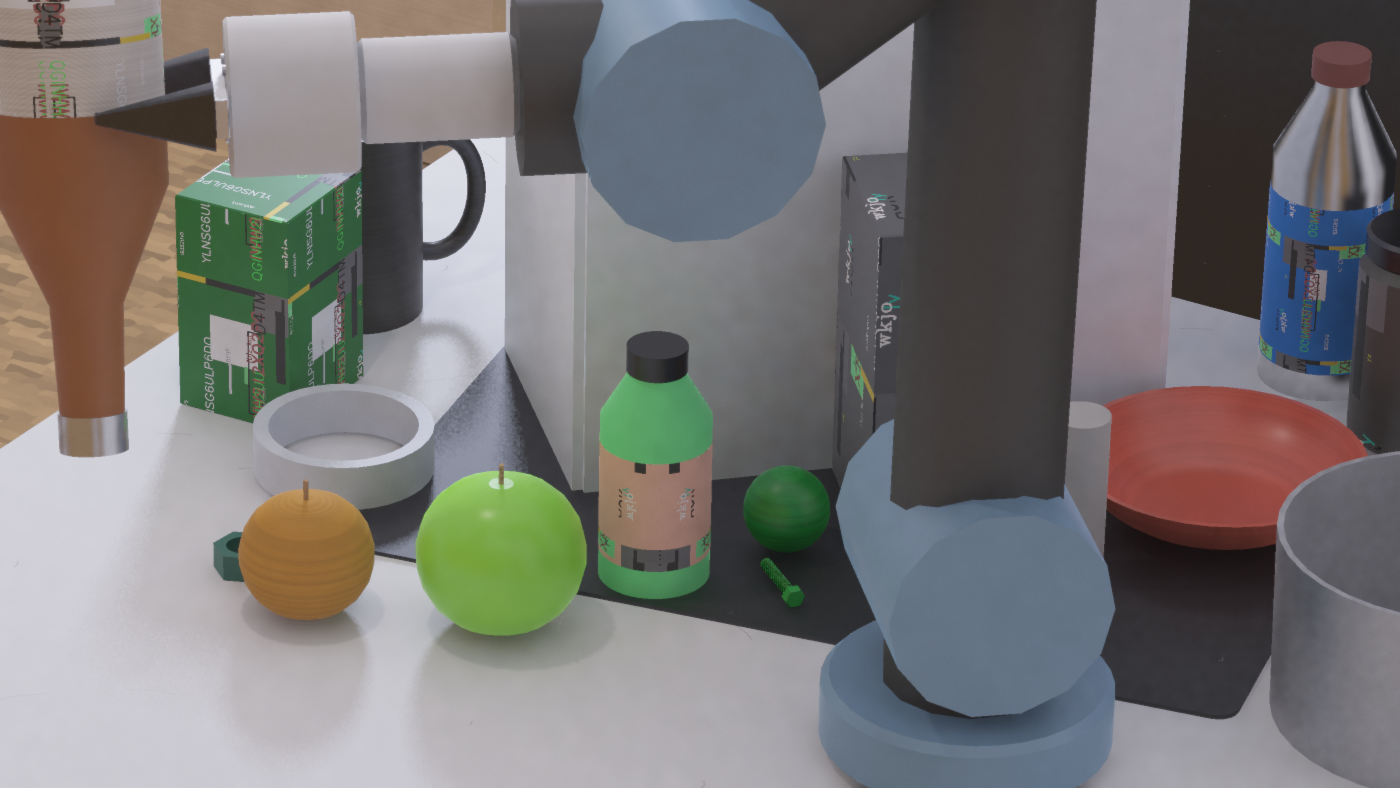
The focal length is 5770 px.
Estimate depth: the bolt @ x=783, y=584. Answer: I'd estimate 2.80 metres.
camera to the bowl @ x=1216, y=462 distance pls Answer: I'd estimate 2.92 metres.
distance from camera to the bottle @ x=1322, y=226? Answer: Looks like 2.96 metres.
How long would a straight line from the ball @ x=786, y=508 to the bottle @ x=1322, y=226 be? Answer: Around 0.34 metres, point to point.
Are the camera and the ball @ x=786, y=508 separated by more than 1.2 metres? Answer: Yes
